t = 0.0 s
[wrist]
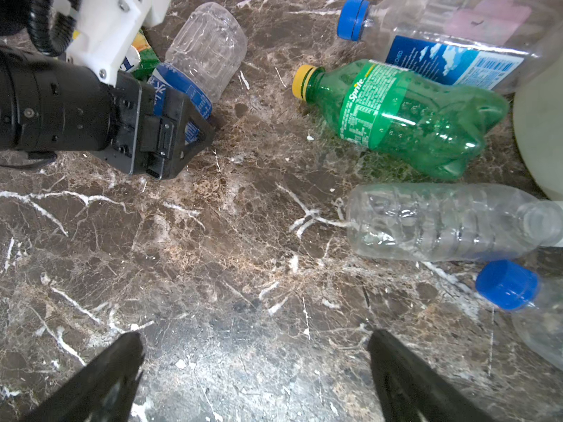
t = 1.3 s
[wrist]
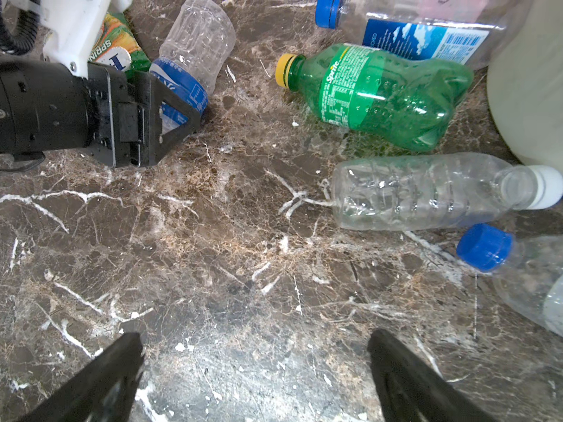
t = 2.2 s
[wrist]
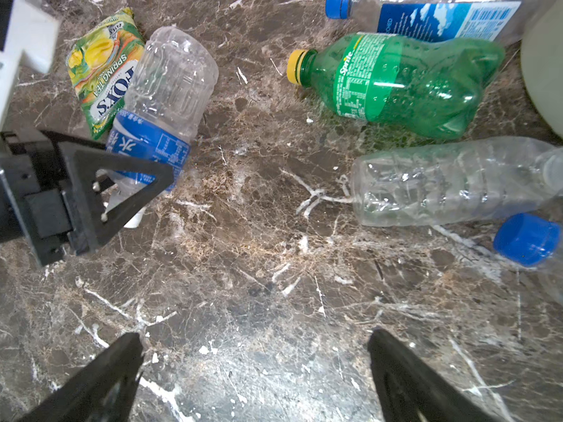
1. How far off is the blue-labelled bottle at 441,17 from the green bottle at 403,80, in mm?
70
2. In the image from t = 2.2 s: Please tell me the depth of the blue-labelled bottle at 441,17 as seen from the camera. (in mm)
188
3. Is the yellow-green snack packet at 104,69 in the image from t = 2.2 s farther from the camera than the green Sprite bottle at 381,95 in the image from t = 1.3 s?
yep
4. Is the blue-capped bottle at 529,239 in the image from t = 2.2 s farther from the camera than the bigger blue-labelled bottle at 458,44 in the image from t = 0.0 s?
nope
